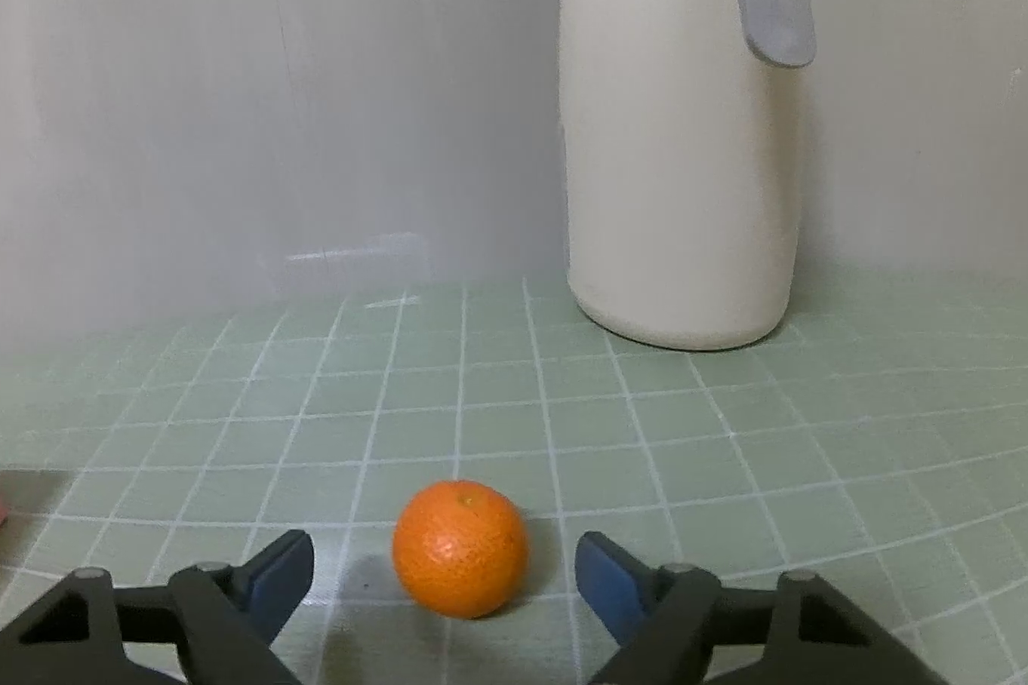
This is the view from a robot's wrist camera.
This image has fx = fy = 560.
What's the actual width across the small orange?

About 3.7 cm, judging by the image.

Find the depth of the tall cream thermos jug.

The tall cream thermos jug sits about 19.4 cm away.

